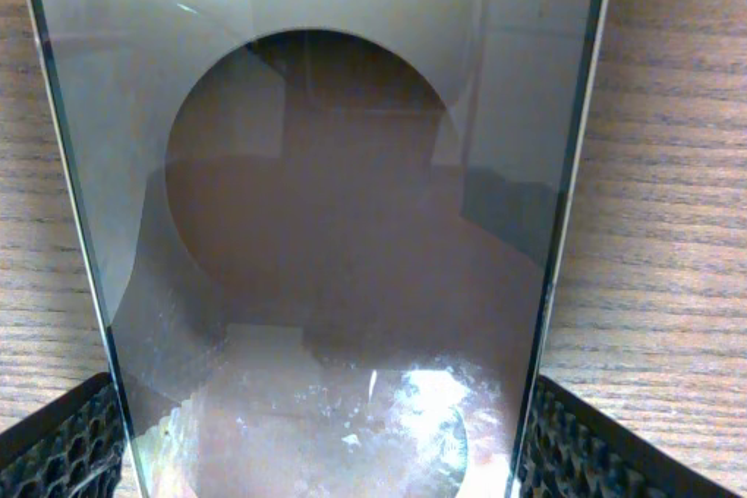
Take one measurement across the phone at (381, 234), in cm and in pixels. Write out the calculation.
Physical span: about 8.7 cm
Edges: (79, 234), (563, 234)
Span in pixels = 563 - 79 = 484 px
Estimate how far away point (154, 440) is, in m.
0.101
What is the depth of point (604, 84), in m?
0.075
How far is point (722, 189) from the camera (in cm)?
8.1
